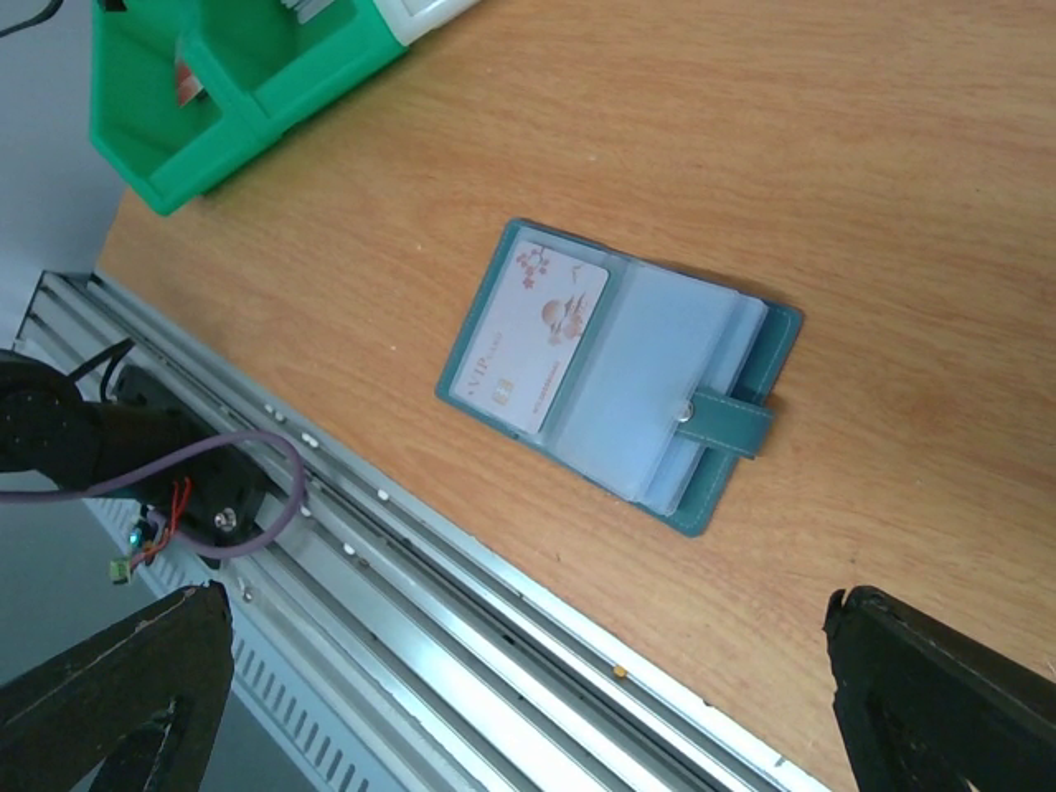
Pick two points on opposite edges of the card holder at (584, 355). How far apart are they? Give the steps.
Actual size ≈ 9.6 cm
Edge pixels: (574, 469), (663, 269)
Size in pixels = √((663 - 574)² + (469 - 269)²) = 219 px
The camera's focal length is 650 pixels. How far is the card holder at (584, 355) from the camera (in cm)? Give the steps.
Distance from the camera = focal length × actual size / size in pixels = 650 × 9.6 / 219 = 28.5 cm
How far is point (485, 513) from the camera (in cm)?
32.7
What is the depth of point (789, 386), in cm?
26.3
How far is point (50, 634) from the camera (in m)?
0.513
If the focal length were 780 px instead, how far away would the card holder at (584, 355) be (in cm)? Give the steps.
Distance from the camera = focal length × actual size / size in pixels = 780 × 9.6 / 219 = 34.2 cm
